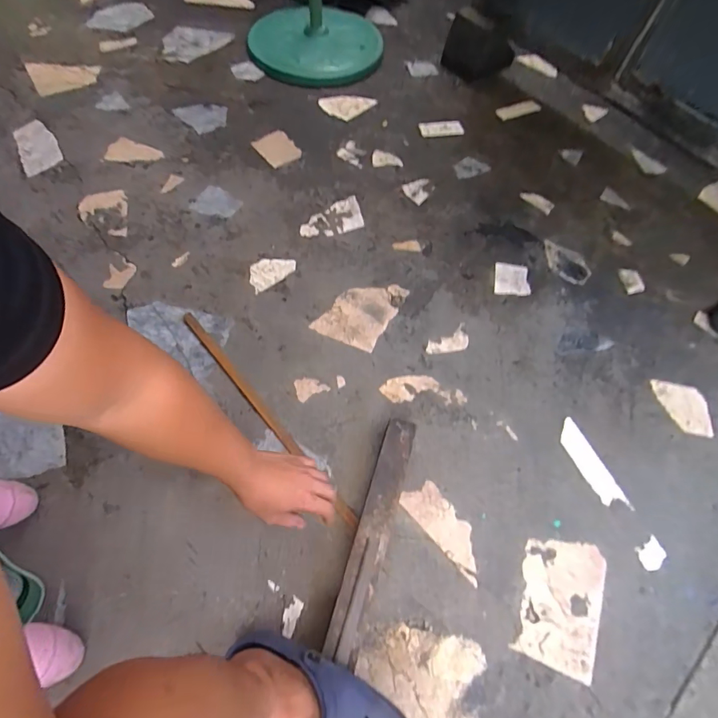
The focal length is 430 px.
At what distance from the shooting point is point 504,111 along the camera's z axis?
1.29 metres

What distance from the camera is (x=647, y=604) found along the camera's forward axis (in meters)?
0.65

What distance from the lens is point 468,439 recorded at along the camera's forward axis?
765 millimetres

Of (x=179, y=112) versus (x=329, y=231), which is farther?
(x=179, y=112)

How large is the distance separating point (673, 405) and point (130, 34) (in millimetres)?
1786

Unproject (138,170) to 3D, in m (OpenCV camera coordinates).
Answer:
(-0.537, -0.458, 1.046)

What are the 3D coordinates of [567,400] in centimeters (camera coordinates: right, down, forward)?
(39.6, 7.9, 81.6)

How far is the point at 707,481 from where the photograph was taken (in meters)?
0.75

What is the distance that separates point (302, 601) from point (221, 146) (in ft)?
3.46

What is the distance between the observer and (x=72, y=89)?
1202 millimetres

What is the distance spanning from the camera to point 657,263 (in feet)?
3.29

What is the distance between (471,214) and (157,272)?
0.73m

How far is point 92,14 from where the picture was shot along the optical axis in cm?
142.4

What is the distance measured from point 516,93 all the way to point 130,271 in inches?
48.16

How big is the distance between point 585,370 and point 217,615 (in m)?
0.77

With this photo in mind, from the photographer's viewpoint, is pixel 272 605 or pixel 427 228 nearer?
pixel 272 605

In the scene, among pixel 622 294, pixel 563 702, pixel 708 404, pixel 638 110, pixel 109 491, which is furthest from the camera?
pixel 638 110

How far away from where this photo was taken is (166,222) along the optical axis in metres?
0.97

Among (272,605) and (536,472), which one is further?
(536,472)

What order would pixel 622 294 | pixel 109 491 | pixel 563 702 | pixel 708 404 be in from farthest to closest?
pixel 622 294 > pixel 708 404 > pixel 109 491 > pixel 563 702

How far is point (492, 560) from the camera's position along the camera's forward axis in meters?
0.67

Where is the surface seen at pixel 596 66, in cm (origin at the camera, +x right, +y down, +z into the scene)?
(63.2, -77.8, 114.3)

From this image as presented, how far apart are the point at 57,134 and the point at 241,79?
0.53 m
